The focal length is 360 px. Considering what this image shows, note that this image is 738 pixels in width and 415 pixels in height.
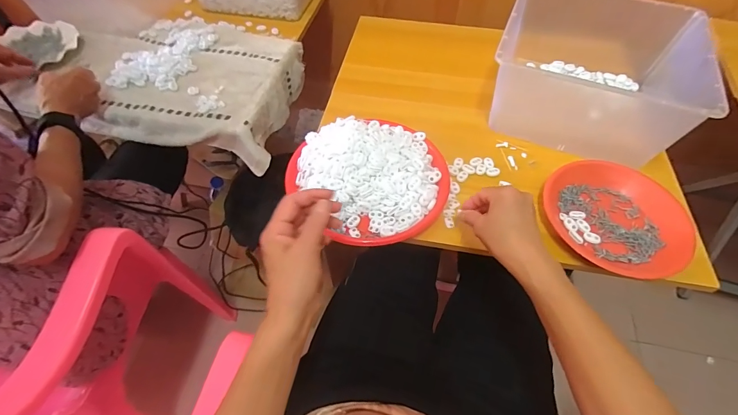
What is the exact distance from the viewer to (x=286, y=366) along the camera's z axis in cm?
33.2

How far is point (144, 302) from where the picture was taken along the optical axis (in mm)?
631

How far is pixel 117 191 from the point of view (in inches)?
25.09

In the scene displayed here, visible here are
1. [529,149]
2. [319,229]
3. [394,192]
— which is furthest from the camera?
[529,149]

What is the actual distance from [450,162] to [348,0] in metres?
0.66

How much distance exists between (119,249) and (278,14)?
0.61 metres

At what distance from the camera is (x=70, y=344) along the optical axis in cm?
43.9

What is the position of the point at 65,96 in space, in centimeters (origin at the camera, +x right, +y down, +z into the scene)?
(-46.5, -16.9, 54.9)

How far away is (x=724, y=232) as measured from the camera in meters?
0.87

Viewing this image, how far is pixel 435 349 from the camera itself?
0.50 m

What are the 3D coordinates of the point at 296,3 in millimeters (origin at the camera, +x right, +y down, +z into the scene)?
(-160, -451, 794)

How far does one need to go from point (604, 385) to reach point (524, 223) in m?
0.16

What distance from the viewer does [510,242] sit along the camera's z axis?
392 millimetres

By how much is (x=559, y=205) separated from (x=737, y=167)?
673 mm

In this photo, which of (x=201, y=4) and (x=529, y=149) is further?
(x=201, y=4)

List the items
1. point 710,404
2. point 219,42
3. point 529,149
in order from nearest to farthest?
point 529,149
point 219,42
point 710,404

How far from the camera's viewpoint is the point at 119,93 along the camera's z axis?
670 mm

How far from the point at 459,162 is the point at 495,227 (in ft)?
0.66

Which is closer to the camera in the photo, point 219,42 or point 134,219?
point 134,219

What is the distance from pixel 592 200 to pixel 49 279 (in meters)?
0.78

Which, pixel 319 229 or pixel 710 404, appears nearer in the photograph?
pixel 319 229

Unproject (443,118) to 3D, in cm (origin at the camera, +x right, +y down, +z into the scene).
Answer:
(13.3, -15.9, 64.1)

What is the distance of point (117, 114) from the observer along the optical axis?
0.65 metres
